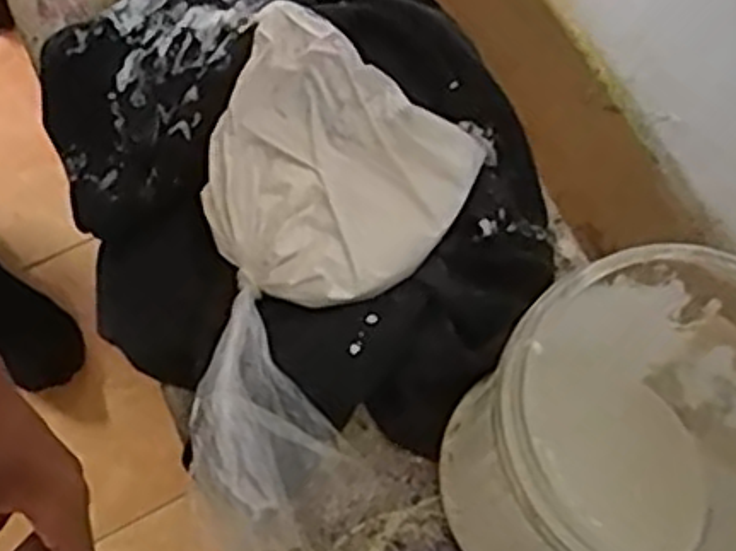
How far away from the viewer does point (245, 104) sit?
558 millimetres

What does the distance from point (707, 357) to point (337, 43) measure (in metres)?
0.251

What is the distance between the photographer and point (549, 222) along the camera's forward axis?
1.951ft

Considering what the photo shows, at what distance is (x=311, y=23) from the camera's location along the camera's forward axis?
0.543 m

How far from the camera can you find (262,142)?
0.550 meters

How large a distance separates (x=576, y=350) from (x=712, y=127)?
0.670 ft

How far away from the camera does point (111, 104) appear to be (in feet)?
1.790

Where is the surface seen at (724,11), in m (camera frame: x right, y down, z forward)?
(0.210, -0.157, 0.601)

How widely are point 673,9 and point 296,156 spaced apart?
26.7cm

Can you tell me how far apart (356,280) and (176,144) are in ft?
0.415

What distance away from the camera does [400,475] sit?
0.523 metres

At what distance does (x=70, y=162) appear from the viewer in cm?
55.6

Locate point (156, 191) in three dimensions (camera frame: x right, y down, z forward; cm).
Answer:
(-11.9, -4.7, 54.2)

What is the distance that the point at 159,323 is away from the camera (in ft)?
1.812

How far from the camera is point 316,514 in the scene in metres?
0.510

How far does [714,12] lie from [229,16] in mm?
291

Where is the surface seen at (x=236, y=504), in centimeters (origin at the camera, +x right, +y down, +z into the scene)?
(-6.8, 11.8, 50.3)

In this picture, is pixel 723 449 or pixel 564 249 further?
pixel 564 249

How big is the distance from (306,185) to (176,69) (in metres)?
0.102
